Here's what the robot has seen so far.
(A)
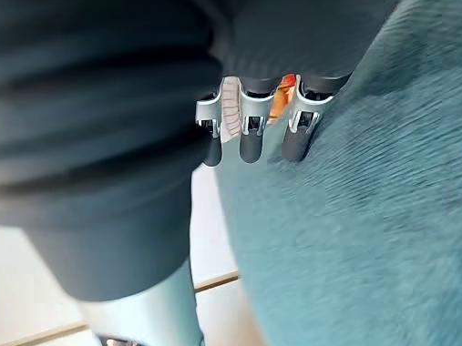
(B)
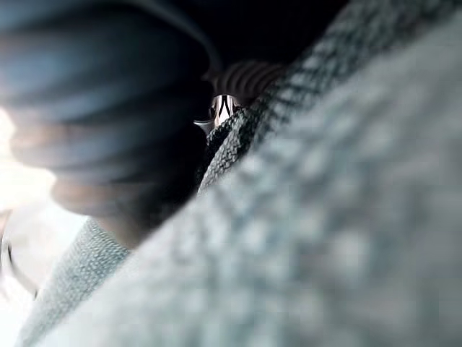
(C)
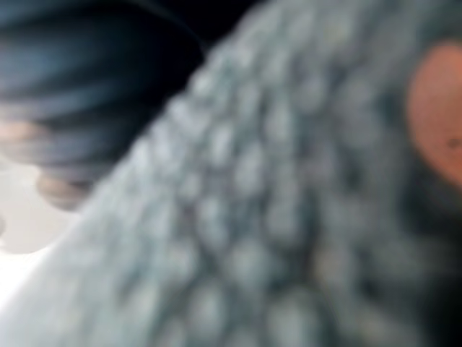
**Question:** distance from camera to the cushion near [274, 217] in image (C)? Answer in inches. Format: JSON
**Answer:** {"value_in": 2.3}

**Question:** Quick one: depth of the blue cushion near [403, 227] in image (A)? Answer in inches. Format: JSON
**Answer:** {"value_in": 4.2}

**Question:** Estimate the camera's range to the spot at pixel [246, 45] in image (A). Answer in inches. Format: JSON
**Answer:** {"value_in": 2.6}

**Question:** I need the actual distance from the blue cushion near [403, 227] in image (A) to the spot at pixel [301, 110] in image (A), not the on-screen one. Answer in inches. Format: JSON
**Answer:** {"value_in": 2.6}

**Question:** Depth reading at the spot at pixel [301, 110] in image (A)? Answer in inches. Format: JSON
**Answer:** {"value_in": 5.3}

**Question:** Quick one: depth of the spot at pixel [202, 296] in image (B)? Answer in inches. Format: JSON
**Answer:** {"value_in": 2.4}

